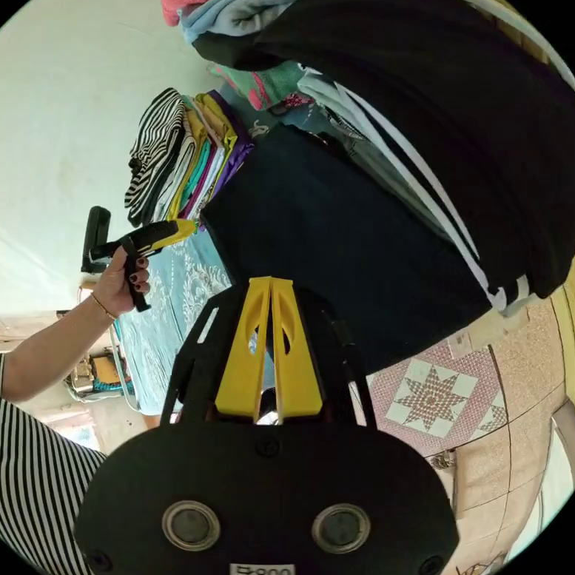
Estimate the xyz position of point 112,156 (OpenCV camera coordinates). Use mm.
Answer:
(-742, -570, 574)

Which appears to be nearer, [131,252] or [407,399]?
[131,252]

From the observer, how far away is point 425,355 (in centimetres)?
71.3

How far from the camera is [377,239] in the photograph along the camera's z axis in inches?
9.27

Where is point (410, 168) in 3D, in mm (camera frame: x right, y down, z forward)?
(110, -103, 147)

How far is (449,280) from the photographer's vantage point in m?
0.19

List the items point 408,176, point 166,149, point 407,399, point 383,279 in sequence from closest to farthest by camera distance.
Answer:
point 408,176
point 383,279
point 166,149
point 407,399

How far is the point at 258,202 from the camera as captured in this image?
1.001 ft

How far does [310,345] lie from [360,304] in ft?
0.59

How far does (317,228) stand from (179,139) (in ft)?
1.12

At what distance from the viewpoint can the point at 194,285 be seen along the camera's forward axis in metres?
0.67

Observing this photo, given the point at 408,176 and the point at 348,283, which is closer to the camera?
the point at 408,176

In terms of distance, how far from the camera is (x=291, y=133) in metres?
0.28

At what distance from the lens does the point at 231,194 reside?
1.044 ft

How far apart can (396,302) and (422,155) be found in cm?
15.4

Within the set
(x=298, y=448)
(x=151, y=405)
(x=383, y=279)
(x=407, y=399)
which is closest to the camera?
(x=298, y=448)

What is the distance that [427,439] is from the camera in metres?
0.68

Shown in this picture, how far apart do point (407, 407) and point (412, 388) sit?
0.10 meters

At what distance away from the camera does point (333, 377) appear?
6.9 cm

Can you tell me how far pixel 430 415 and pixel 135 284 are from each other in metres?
1.11

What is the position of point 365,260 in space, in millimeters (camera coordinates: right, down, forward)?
(95, -33, 242)

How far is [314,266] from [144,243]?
0.22 meters
